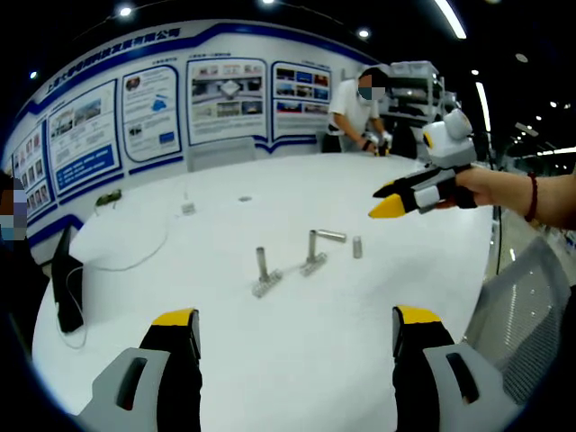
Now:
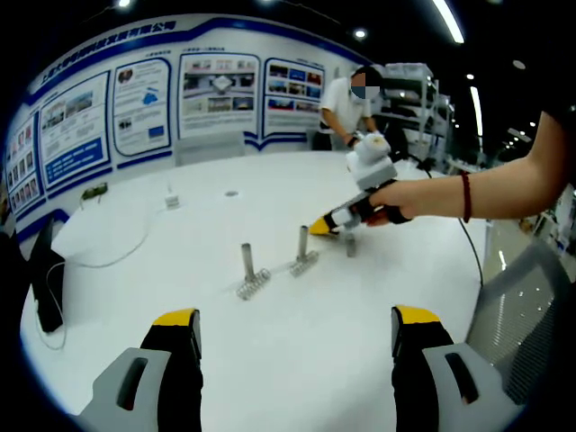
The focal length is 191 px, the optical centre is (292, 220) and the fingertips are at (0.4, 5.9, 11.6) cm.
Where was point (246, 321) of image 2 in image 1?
[259, 317]
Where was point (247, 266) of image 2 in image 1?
[261, 268]
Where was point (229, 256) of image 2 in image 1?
[244, 258]
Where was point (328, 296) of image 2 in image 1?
[336, 294]
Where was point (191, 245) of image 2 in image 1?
[208, 249]
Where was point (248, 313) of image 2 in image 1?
[261, 311]
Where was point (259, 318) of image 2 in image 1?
[272, 314]
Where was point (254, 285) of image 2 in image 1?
[268, 284]
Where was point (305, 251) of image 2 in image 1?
[314, 253]
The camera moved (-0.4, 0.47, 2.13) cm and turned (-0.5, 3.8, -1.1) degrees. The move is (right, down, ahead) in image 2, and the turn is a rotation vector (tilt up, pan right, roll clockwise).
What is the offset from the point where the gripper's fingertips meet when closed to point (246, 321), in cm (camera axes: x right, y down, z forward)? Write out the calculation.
Same point in image 1: (259, 317)
Lens distortion: too large to triangulate
Depth ≈ 19.1 cm
Right of the camera ≈ -5.3 cm
Down from the camera ≈ 11.5 cm
Offset = (right, down, depth) − fingertips = (-5.3, 11.5, 19.1) − (0.4, 5.9, 11.6) = (-5.7, 5.6, 7.5) cm
Would the fingertips close on that exact spot? no
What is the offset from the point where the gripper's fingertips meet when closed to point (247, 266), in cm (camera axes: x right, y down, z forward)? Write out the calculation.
Same point in image 1: (261, 268)
Lens distortion: small
Corrected for the turn = (261, 268) rotated by (0.5, -3.8, 1.1) degrees = (247, 266)
Shift in x = 247 − 247 = 0 px, too small to triangulate
Depth ≈ 23.2 cm
Right of the camera ≈ -5.6 cm
Down from the camera ≈ 5.8 cm
Offset = (right, down, depth) − fingertips = (-5.6, 5.8, 23.2) − (0.4, 5.9, 11.6) = (-6.0, -0.1, 11.6) cm
Would the fingertips close on that exact spot? no
